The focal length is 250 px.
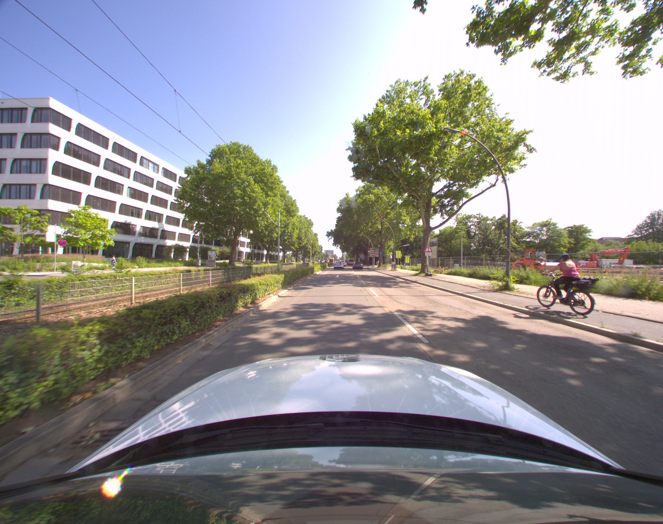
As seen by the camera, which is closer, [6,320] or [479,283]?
[6,320]

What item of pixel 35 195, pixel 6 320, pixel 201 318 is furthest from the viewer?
pixel 35 195

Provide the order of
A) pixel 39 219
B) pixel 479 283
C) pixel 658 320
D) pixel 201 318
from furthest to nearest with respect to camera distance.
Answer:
pixel 39 219 > pixel 479 283 > pixel 658 320 > pixel 201 318

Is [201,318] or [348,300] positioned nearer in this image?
[201,318]

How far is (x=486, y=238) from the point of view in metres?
47.5

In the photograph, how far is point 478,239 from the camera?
4802 centimetres

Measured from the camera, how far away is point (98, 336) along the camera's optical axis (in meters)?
2.99

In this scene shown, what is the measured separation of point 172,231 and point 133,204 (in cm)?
1237

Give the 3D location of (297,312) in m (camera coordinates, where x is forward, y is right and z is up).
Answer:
(7.15, -1.10, -1.49)

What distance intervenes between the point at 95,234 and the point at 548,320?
140 ft

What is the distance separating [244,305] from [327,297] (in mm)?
3258

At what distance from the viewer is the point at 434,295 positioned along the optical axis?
36.6 feet

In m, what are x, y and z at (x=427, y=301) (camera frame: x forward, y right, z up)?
(9.35, 3.42, -1.54)

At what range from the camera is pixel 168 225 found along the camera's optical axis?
2285 inches

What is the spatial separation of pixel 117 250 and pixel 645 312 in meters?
64.4

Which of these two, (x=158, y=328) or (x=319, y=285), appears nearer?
(x=158, y=328)

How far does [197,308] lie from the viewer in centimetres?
505

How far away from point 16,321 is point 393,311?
9.24 meters

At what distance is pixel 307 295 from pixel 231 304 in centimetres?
404

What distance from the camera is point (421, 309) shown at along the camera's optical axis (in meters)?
7.65

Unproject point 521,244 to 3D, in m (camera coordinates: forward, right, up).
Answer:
(51.82, 38.77, 3.19)

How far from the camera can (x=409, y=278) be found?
20834mm

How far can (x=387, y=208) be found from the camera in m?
45.1
